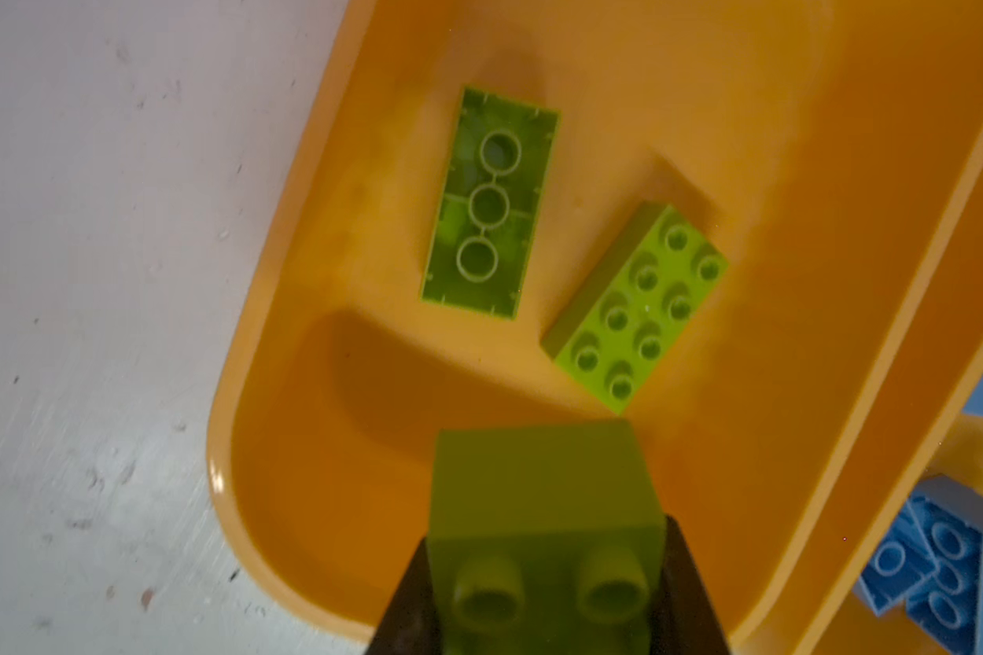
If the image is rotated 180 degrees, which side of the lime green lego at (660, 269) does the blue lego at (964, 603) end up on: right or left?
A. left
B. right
A
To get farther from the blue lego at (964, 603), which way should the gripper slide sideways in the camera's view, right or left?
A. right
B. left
B
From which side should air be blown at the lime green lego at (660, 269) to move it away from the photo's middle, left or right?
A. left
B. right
A
